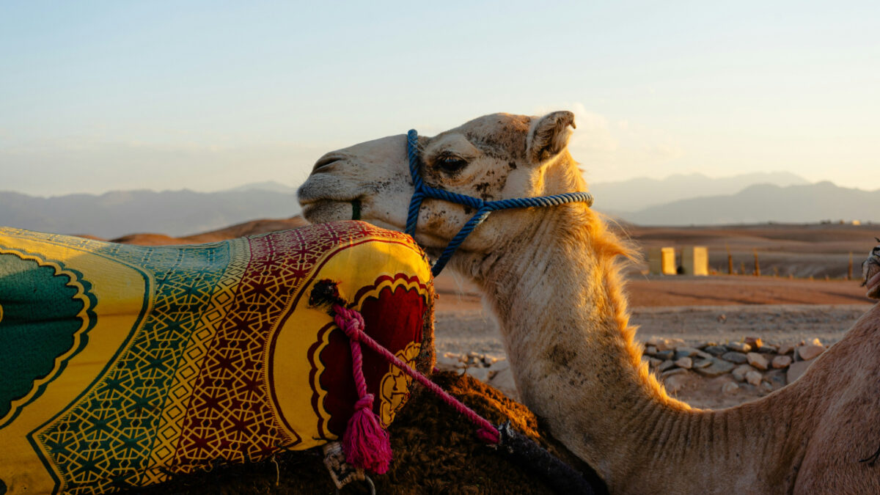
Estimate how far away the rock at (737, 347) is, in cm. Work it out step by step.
Edges: (726, 345), (751, 350)
Actual span ≈ 28.0 cm
Span in the image = sqrt((751 - 726)^2 + (350 - 345)^2) = 25 px
Focal length ≈ 660 px
Distance from the camera = focal length * actual span / span in the image = 660 * 28.0 / 25 = 739.2 cm
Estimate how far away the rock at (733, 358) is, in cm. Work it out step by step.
Edges: (721, 356), (746, 360)
Actual span ≈ 28.2 cm
Span in the image = sqrt((746 - 721)^2 + (360 - 356)^2) = 25 px
Distance from the camera = focal length * actual span / span in the image = 660 * 28.2 / 25 = 744.5 cm
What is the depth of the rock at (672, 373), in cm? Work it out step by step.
Edges: (660, 377), (687, 370)
Actual span ≈ 29.6 cm
Span in the image = sqrt((687 - 660)^2 + (377 - 370)^2) = 28 px
Distance from the camera = focal length * actual span / span in the image = 660 * 29.6 / 28 = 697.7 cm
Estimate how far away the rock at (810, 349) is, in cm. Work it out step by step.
Edges: (796, 356), (822, 345)
Actual span ≈ 29.2 cm
Span in the image = sqrt((822 - 796)^2 + (356 - 345)^2) = 28 px
Distance from the camera = focal length * actual span / span in the image = 660 * 29.2 / 28 = 688.3 cm
